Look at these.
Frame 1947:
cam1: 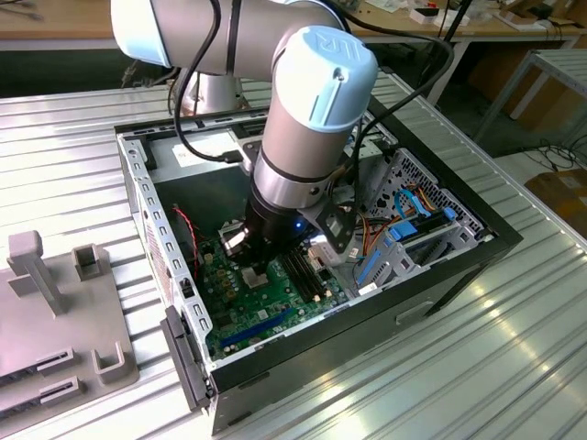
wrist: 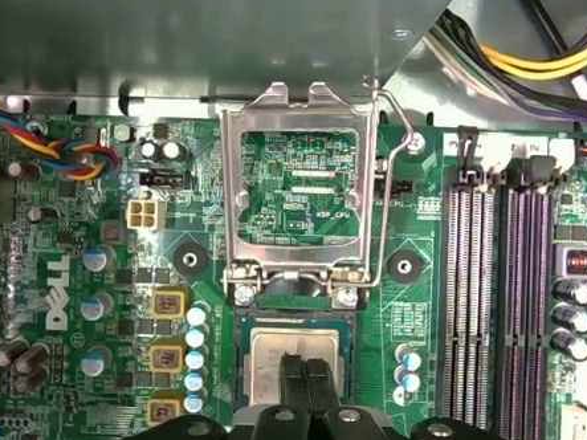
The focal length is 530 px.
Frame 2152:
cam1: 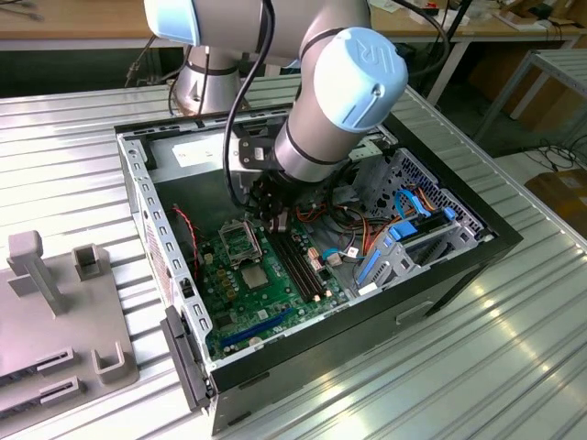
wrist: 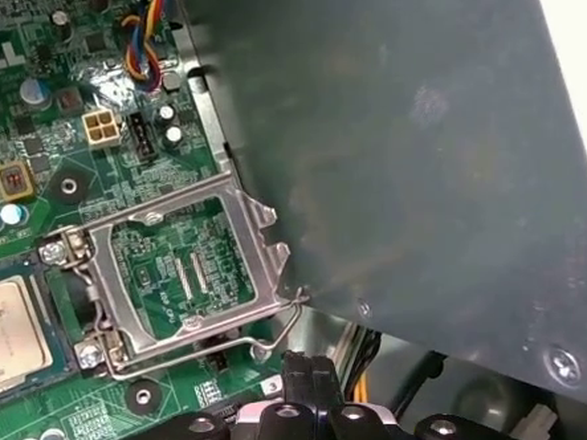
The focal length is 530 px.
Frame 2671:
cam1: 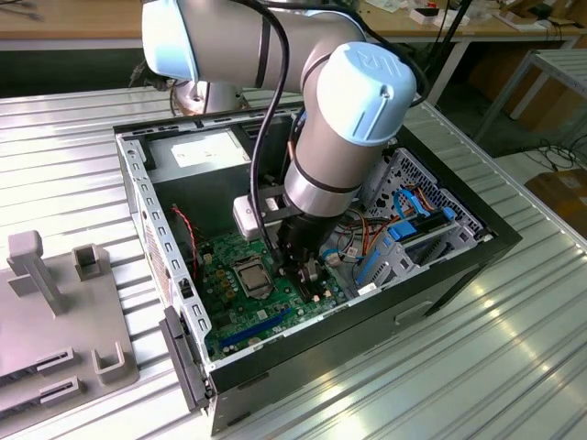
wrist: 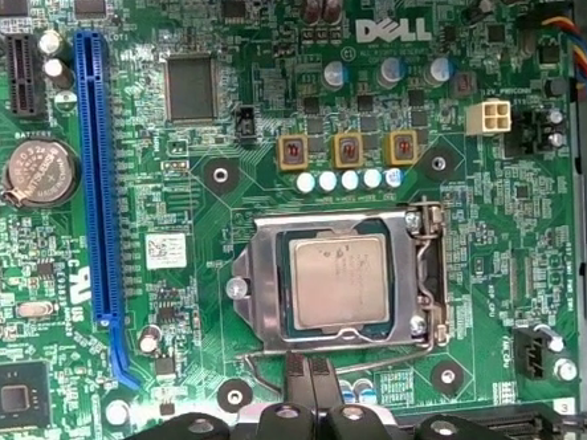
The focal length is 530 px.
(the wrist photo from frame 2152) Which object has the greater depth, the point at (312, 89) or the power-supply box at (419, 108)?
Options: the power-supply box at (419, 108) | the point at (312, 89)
the point at (312, 89)
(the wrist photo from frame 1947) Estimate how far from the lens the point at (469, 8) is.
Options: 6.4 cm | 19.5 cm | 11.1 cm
19.5 cm
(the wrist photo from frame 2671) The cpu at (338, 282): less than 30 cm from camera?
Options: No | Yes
Yes
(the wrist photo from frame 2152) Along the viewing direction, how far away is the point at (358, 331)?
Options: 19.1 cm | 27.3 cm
19.1 cm
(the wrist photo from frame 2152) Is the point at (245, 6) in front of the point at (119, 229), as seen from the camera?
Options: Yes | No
Yes
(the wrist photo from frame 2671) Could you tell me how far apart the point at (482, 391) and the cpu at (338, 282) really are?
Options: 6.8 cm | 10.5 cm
6.8 cm
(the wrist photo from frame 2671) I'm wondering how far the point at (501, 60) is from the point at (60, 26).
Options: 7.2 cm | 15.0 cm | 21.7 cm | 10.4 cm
15.0 cm
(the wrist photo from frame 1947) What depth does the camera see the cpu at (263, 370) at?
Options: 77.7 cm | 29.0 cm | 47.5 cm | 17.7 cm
17.7 cm
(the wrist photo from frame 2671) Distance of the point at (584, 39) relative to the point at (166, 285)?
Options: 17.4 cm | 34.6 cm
17.4 cm
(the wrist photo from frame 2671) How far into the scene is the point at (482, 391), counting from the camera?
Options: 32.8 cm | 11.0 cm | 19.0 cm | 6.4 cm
19.0 cm
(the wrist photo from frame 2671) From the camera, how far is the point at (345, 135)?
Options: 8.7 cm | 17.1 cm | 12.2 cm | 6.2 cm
17.1 cm
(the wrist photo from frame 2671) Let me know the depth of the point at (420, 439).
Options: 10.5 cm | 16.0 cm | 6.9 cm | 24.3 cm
10.5 cm
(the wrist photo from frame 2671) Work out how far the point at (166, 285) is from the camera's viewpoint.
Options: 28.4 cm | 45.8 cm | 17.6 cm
17.6 cm
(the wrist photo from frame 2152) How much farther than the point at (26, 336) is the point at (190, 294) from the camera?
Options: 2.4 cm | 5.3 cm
2.4 cm
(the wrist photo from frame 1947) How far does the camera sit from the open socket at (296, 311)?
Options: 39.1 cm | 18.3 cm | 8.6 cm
18.3 cm
